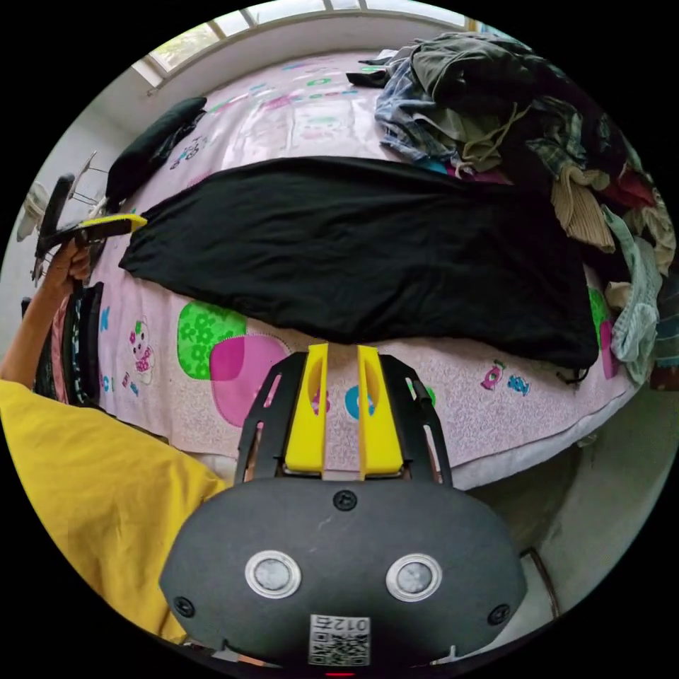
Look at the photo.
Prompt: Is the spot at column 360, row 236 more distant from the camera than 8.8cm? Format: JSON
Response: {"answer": true}

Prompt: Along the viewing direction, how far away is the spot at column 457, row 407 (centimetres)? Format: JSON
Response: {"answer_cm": 18.5}

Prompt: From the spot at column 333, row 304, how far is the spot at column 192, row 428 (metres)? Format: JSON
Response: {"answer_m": 0.258}

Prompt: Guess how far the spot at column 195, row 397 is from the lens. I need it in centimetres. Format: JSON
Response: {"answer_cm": 22.2}

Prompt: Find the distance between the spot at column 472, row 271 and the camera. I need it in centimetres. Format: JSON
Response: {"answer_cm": 18.8}

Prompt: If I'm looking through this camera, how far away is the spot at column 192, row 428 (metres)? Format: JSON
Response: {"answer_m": 0.217}

